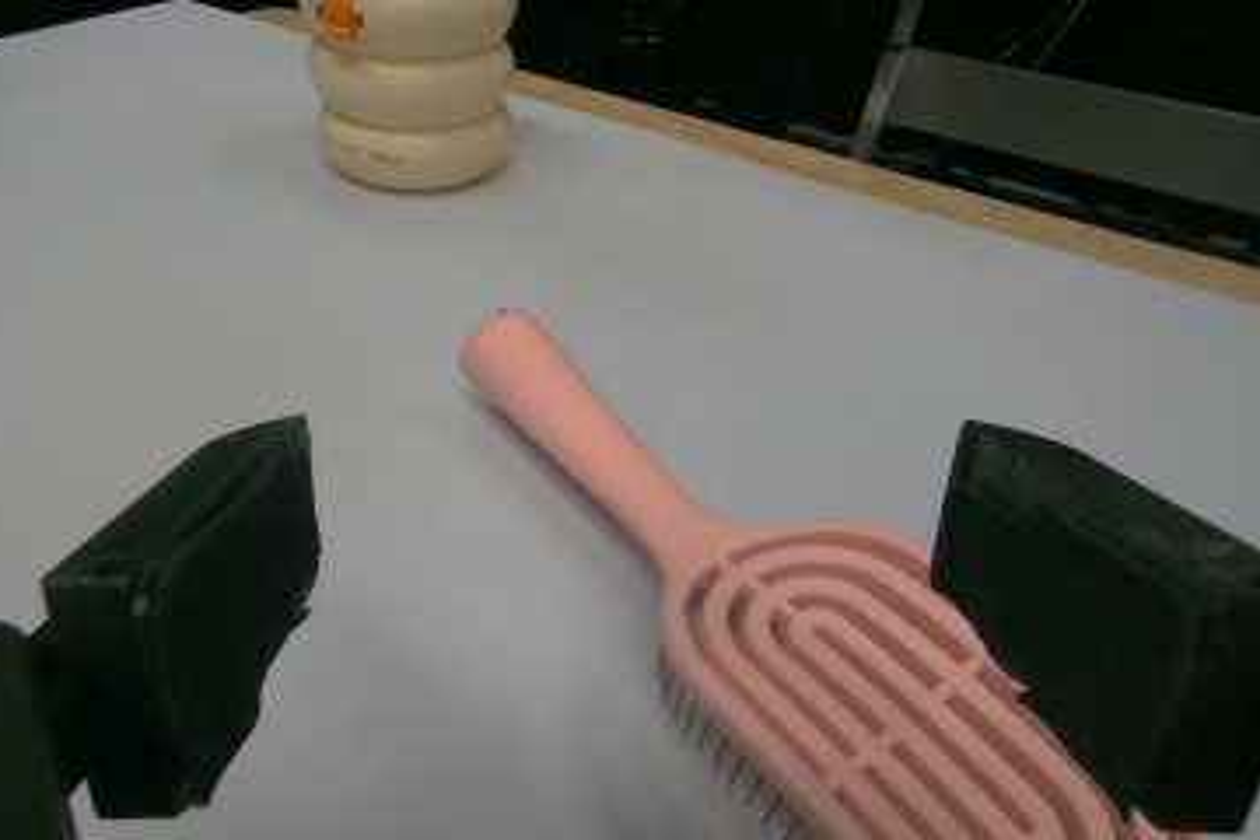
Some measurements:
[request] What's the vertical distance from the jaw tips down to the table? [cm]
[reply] 9.8
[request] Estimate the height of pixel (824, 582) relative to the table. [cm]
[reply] 2.9
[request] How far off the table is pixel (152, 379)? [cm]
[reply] 0.0
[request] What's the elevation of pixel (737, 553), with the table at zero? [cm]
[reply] 2.2
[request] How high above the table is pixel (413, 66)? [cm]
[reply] 6.3
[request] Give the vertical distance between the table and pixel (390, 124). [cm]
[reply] 3.7
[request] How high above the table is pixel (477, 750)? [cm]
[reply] 0.0
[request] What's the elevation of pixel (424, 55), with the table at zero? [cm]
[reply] 6.8
